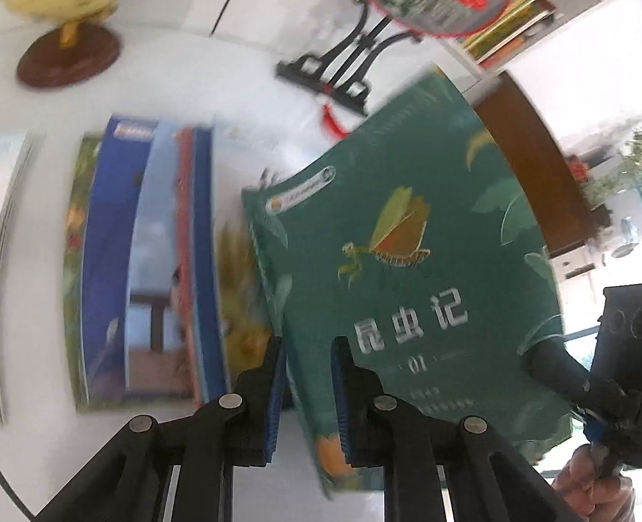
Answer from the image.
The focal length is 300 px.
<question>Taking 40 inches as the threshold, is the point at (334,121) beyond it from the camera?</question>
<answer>no</answer>
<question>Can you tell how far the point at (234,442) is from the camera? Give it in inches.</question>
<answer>Somewhere near 2.6 inches.</answer>
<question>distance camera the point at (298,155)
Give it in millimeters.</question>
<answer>Estimated at 271 millimeters.</answer>
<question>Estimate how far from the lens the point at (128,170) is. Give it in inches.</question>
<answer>I'd estimate 7.4 inches.</answer>
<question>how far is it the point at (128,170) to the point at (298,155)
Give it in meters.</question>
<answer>It's about 0.155 meters.</answer>
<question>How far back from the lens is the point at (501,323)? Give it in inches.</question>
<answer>Maybe 4.4 inches.</answer>
